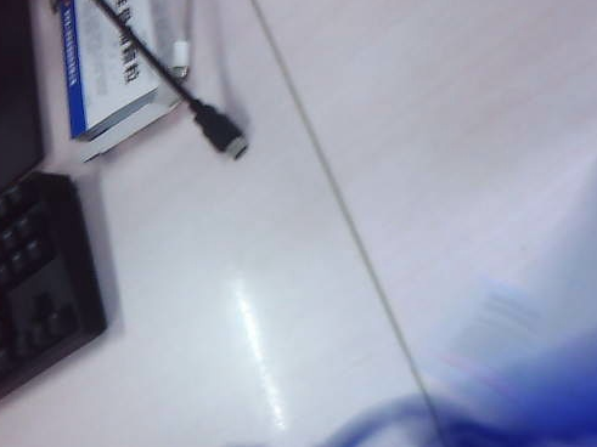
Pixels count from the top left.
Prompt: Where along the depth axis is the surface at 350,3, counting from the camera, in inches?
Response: I'd say 13.6 inches.

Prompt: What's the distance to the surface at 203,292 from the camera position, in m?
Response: Roughly 0.367 meters.

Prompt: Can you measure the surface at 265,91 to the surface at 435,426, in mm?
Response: 232 millimeters

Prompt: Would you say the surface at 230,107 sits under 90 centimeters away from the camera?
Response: Yep

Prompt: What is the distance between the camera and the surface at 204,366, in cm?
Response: Maybe 35.5 centimeters.

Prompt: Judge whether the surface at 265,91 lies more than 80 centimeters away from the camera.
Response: Nope

